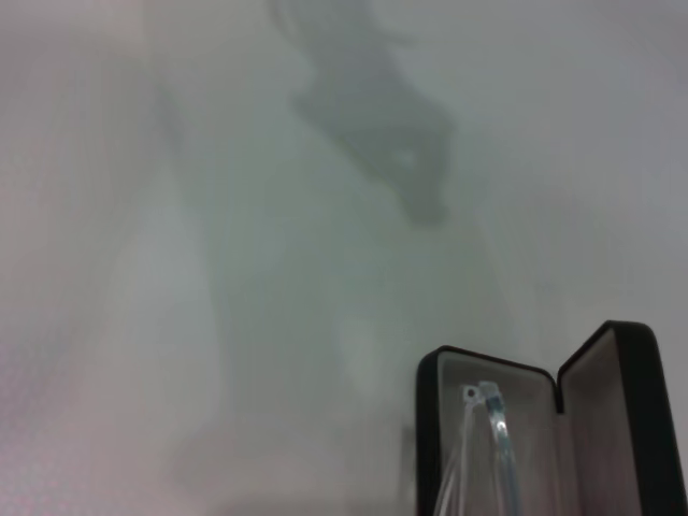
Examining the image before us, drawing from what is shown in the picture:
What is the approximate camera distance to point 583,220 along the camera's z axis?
1.247ft

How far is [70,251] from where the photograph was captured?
0.755 ft

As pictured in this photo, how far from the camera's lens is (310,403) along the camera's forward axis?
9.80 inches

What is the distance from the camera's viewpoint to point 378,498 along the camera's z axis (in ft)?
0.812

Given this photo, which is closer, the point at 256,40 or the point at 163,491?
the point at 163,491

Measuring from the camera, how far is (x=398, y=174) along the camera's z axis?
0.324 m

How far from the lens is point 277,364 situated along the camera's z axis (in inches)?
9.79

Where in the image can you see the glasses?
(499, 429)

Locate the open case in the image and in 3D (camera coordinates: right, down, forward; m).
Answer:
(430, 431), at (0.032, 0.069, 0.262)

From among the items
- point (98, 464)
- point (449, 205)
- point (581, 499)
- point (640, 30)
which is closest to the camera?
point (98, 464)

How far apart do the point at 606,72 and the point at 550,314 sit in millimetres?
226

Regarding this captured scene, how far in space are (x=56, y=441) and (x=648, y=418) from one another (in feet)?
0.637

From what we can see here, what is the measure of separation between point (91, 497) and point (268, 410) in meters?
0.065

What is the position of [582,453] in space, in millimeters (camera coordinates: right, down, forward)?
(93, 78, 264)

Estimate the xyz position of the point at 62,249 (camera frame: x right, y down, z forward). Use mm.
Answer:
(-101, -4, 229)

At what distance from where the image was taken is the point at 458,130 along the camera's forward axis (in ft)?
1.190

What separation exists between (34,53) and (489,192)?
22.4 cm

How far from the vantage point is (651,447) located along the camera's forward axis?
0.723 feet

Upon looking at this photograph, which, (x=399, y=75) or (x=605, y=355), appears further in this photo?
(x=399, y=75)
